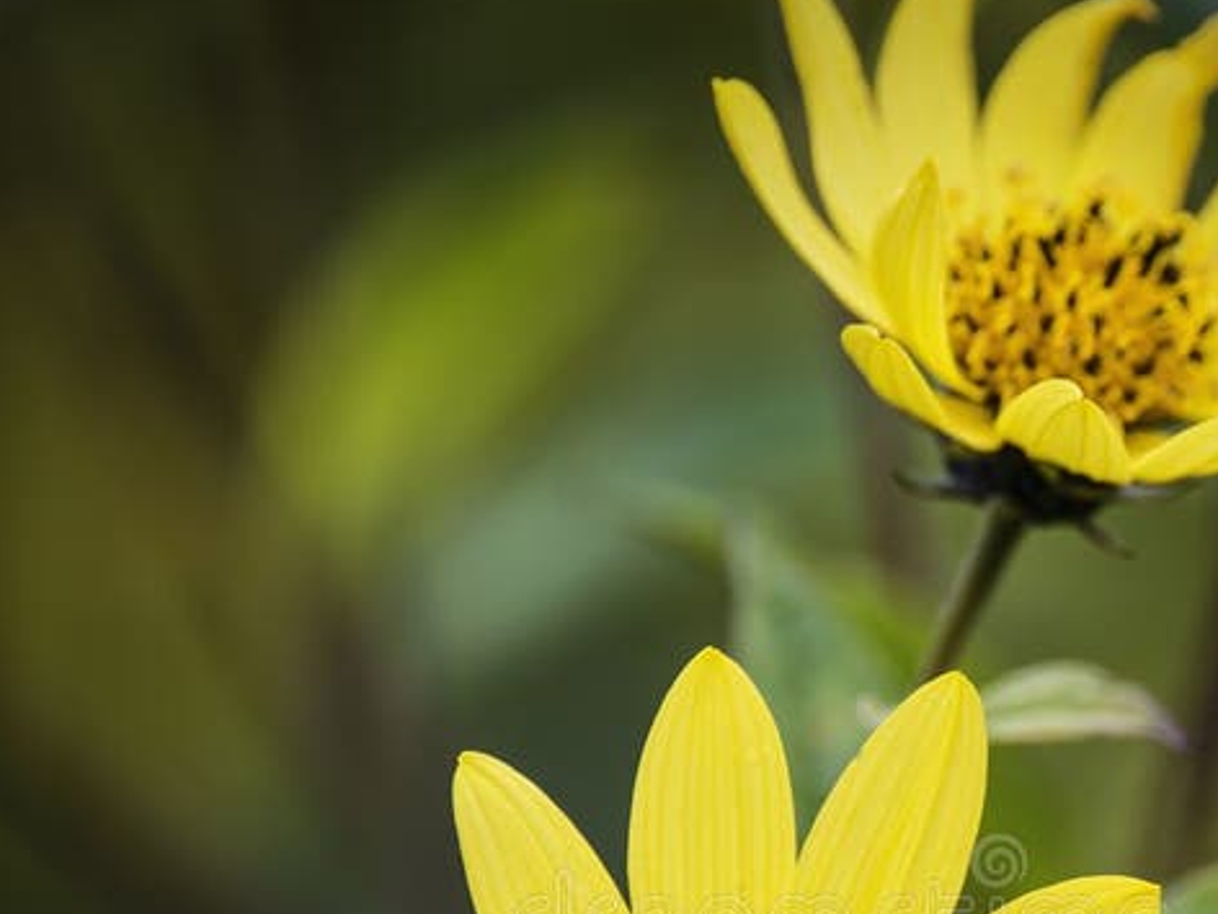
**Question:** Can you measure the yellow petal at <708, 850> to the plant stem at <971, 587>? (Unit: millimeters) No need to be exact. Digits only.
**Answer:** 22

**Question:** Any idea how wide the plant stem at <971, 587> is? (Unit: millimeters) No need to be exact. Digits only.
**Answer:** 2

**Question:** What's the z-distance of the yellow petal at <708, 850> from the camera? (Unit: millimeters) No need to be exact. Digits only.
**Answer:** 186

